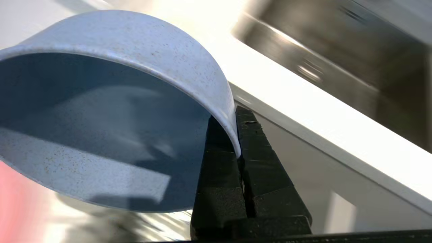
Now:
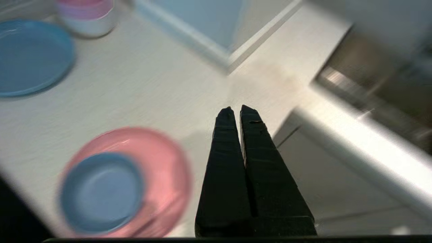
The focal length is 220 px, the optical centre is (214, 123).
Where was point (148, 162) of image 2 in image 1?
out of view
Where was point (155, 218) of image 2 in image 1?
out of view
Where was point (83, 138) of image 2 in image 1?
out of view
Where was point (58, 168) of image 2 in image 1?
out of view
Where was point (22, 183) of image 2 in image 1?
out of view
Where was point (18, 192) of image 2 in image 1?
out of view
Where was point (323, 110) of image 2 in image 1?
[230, 75]
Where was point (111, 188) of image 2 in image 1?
out of view
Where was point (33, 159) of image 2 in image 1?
out of view
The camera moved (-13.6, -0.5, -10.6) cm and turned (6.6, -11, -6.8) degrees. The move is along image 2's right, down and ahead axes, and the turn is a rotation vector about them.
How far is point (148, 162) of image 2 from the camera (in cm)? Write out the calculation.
In image 1: out of view, so can't triangulate
Depth ≈ 37.8 cm
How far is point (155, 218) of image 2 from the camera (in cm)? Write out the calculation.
In image 1: out of view, so can't triangulate
Depth ≈ 33.9 cm
